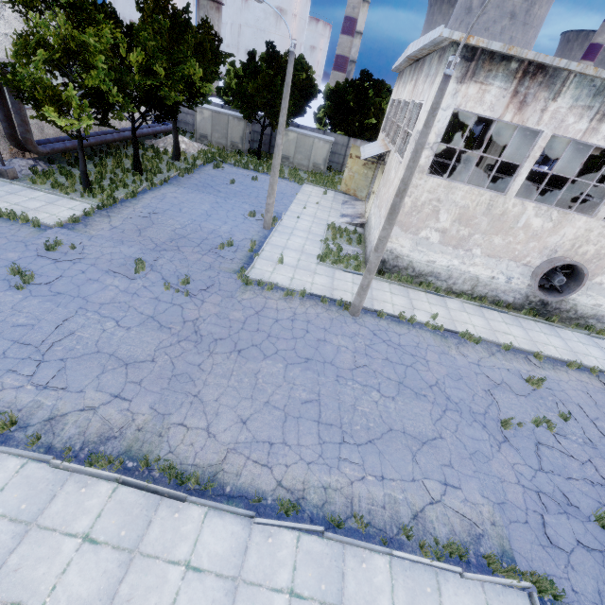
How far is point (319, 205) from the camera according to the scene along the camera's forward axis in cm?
2425

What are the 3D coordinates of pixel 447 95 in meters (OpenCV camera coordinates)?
(5.76, -8.20, 12.01)

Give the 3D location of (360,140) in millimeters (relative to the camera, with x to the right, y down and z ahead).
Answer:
(6432, -17937, 33469)

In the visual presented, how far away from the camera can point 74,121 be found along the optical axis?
14.2 meters

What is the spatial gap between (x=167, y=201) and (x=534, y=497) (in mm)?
21365

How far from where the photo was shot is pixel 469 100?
11984mm

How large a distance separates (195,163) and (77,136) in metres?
10.8

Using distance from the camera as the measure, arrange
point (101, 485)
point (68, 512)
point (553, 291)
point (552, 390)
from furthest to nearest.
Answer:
point (553, 291)
point (552, 390)
point (101, 485)
point (68, 512)

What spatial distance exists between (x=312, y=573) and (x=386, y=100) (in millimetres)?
39335

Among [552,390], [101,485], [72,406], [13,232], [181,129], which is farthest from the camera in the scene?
[181,129]

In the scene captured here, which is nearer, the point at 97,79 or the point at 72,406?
the point at 72,406

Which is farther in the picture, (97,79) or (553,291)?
(553,291)

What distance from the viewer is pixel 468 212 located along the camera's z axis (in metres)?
14.3

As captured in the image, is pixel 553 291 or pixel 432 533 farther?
pixel 553 291

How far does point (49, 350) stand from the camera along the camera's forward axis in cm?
871

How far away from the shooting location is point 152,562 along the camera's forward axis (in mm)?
5605

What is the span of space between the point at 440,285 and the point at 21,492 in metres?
17.6

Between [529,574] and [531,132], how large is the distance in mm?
33177

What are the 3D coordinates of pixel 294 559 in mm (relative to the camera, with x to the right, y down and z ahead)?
(-161, 5157, 6078)

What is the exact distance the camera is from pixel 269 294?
13.1 metres

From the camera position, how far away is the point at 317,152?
31.4 m

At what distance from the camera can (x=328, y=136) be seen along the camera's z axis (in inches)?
1264

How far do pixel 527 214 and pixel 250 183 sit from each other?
19.2 m
